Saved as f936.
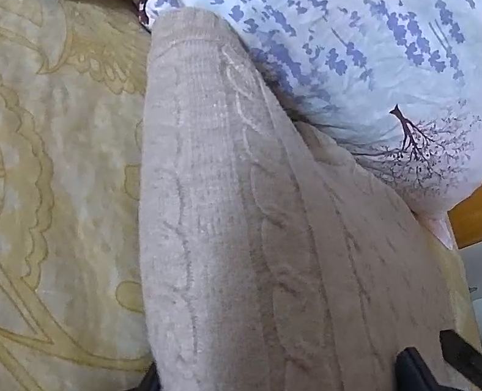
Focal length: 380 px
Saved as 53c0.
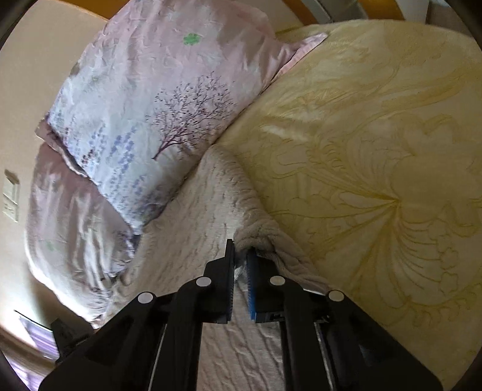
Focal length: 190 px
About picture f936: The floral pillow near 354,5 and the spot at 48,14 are 14.6 centimeters apart.
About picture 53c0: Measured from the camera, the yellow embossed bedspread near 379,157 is 9.4 centimeters away.
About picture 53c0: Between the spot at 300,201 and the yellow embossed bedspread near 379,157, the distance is 6.4 centimeters.
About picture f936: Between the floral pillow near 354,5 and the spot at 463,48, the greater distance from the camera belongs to the spot at 463,48.
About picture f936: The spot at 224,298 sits 9.2 centimeters from the camera.
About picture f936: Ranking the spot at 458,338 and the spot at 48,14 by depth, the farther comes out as the spot at 458,338.
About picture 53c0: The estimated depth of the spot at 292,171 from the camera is 14.6 centimeters.
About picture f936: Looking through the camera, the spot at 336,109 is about 21.8 centimeters away.
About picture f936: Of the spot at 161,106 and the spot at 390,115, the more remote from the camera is the spot at 390,115.
